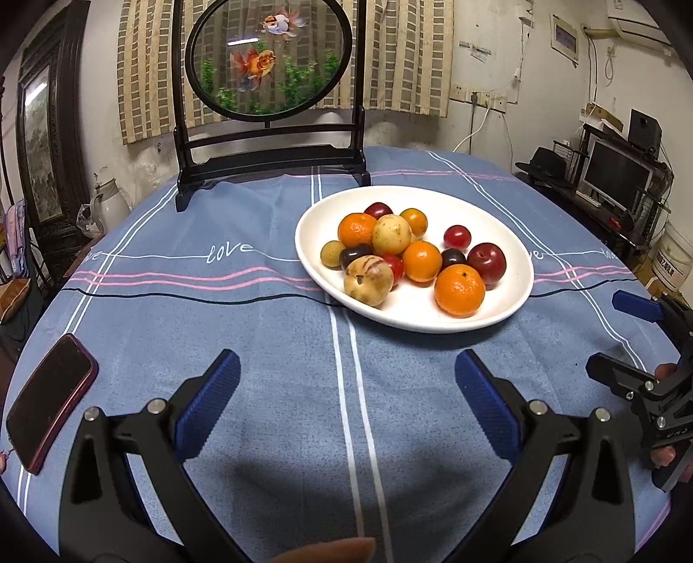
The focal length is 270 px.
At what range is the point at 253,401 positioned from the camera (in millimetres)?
154

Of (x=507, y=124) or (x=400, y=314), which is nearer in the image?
(x=400, y=314)

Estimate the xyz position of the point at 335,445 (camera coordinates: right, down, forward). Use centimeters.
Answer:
(-0.7, 10.1, 13.4)

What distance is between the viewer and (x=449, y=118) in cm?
100.9

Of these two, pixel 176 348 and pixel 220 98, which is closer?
pixel 176 348

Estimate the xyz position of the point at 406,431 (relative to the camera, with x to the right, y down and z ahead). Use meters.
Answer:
(0.037, 0.098, 0.142)

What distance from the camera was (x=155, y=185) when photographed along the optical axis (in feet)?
3.286

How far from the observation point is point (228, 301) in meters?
0.225

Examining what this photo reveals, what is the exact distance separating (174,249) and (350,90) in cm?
90.4

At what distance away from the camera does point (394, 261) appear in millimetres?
229

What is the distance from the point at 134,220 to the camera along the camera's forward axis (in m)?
0.335

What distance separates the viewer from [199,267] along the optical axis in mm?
261

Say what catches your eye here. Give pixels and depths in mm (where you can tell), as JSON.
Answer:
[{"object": "kettle", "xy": [106, 203]}, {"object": "black-framed round goldfish screen", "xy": [269, 60], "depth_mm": 337}, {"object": "red-cased phone", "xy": [47, 396]}, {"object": "white plate", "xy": [515, 285], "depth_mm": 226}, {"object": "blue cloth", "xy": [259, 325], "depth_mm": 207}, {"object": "red plum", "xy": [486, 263], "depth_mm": 221}]

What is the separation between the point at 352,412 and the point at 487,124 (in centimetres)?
138.4

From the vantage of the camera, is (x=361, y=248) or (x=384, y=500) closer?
(x=384, y=500)

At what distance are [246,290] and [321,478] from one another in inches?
6.81

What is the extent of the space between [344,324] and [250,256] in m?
0.127

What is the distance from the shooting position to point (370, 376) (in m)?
0.175
